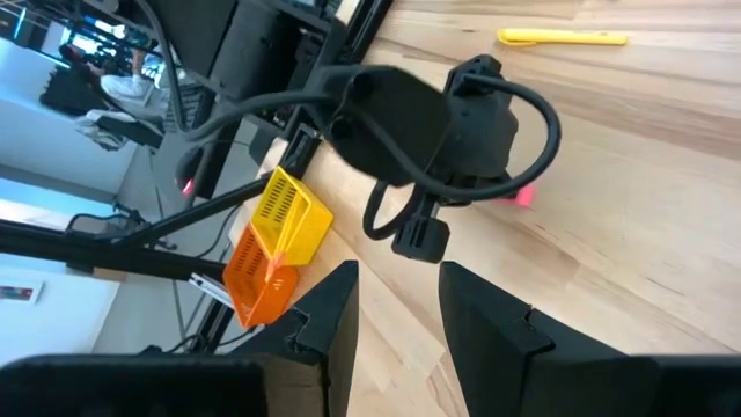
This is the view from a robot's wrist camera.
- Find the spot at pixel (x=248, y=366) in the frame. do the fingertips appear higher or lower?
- higher
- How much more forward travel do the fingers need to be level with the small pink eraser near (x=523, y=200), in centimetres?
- approx. 24 centimetres
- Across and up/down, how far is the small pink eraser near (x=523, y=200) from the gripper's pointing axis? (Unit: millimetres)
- right 138 millimetres, then down 60 millimetres
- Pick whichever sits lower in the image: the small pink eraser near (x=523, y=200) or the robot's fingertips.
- the robot's fingertips
